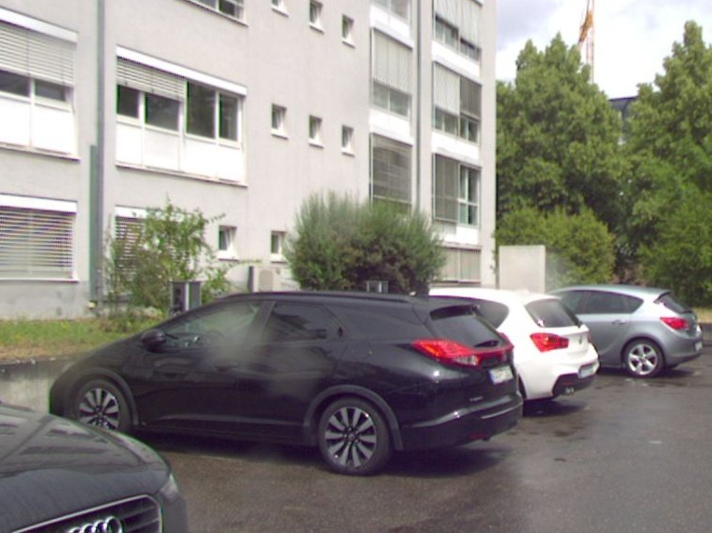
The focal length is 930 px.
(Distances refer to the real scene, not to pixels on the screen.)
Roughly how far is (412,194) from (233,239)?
951 centimetres

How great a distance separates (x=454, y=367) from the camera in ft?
23.8

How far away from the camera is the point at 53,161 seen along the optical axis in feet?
57.5

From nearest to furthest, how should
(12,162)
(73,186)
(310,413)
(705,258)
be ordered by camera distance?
(310,413) < (12,162) < (73,186) < (705,258)

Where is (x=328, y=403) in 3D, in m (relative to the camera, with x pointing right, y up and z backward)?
(-0.21, -1.09, -7.70)

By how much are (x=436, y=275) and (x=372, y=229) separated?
191cm

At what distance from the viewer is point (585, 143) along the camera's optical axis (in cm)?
4390

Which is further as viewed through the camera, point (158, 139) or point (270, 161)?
point (270, 161)

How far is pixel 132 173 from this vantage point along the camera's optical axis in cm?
1923

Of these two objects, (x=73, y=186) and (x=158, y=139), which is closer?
(x=73, y=186)

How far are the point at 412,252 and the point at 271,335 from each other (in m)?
11.2

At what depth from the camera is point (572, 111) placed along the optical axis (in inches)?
1714

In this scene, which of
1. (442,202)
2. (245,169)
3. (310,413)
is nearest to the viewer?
(310,413)

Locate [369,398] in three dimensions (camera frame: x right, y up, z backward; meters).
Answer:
(0.12, -1.01, -7.37)

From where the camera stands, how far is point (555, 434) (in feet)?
32.4

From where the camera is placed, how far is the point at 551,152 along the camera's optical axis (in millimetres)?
44001

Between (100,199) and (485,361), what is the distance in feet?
41.1

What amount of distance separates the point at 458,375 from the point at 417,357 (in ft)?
1.33

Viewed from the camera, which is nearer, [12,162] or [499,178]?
[12,162]

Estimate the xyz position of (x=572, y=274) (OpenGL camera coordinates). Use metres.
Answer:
(7.01, -0.24, -29.47)

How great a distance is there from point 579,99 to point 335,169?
945 inches

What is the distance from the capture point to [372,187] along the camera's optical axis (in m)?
27.9

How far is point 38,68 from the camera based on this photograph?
17343 millimetres
